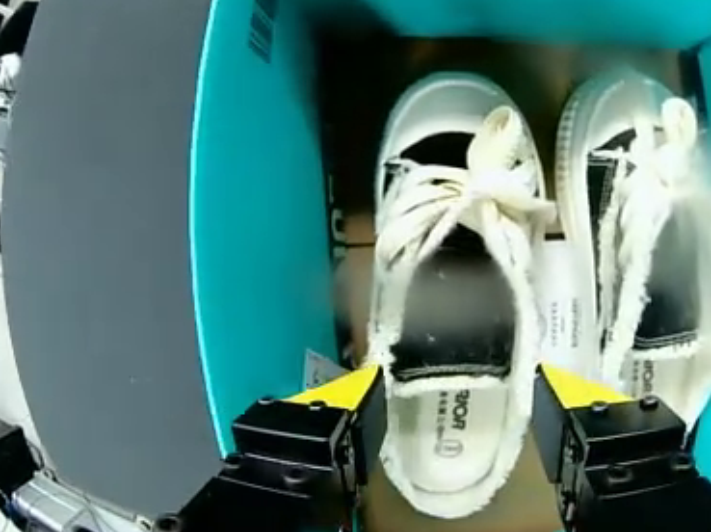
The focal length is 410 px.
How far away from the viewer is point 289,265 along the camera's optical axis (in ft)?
0.590

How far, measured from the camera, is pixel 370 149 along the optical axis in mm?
248

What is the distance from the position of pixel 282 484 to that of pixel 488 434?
7.17 inches

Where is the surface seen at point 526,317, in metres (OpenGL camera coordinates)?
(0.073, -0.023, -0.164)

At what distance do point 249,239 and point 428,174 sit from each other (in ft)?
0.283

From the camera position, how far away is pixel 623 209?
0.166 meters

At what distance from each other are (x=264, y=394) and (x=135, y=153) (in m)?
0.216

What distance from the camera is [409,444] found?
22.6 cm

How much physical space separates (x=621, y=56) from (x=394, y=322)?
0.241 meters

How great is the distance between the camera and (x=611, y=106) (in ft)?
0.582

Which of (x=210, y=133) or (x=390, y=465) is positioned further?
(x=390, y=465)

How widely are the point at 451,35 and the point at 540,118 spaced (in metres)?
0.080

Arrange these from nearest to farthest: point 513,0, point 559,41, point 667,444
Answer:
point 667,444 → point 513,0 → point 559,41

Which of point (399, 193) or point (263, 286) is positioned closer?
point (263, 286)

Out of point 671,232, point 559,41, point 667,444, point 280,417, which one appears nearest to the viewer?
point 667,444

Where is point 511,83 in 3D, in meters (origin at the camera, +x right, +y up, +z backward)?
(0.096, 0.118, -0.229)

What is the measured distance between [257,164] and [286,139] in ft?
0.103

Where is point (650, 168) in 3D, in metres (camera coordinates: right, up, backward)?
(0.143, 0.047, -0.158)

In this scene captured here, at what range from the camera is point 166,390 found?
0.273 meters

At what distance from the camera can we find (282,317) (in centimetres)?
16.9

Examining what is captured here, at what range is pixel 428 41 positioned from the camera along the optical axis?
23.3 cm

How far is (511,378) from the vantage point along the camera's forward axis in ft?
0.591
